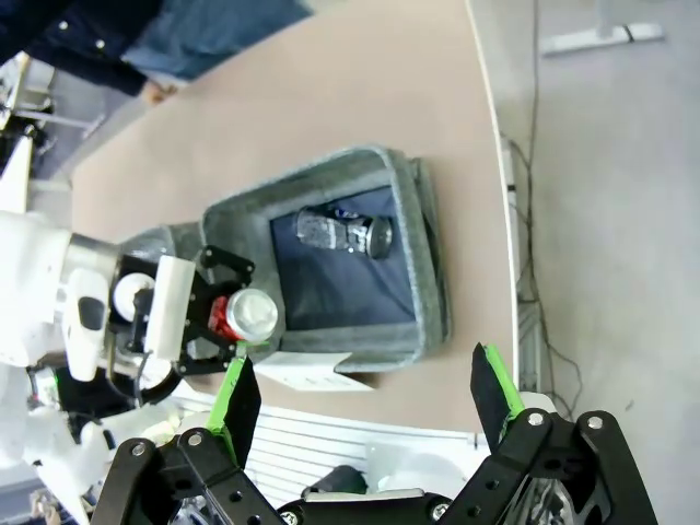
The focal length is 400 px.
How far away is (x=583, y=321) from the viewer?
1.07m

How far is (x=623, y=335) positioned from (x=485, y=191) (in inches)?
36.88

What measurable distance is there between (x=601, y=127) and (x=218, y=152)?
110.3cm

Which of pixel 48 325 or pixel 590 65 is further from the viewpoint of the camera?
pixel 590 65

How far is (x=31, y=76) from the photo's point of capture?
3029 millimetres

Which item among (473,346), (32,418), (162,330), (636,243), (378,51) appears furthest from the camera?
(636,243)

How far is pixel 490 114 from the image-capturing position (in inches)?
16.29

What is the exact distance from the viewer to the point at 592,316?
105.8 cm

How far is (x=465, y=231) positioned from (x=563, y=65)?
1063 mm

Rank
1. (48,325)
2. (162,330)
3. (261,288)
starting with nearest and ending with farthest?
1. (162,330)
2. (48,325)
3. (261,288)

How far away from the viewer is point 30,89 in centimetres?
306.2

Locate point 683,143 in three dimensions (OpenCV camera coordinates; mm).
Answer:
(1023, -387, 873)

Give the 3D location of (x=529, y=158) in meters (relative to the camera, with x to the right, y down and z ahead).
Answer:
(0.572, -0.356, 1.152)

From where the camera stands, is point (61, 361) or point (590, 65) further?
point (61, 361)

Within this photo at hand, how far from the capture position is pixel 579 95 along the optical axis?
3.443 ft

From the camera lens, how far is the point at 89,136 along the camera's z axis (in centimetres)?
297.8

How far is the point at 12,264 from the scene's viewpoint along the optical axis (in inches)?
9.99

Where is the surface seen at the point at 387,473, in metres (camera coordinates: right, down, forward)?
(0.065, 0.352, 0.630)

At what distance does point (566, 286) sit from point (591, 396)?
1.194 feet

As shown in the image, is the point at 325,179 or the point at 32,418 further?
the point at 32,418

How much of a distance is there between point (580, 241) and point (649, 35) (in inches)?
30.62

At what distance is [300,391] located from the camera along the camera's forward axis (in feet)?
1.84

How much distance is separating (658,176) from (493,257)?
96.7 centimetres
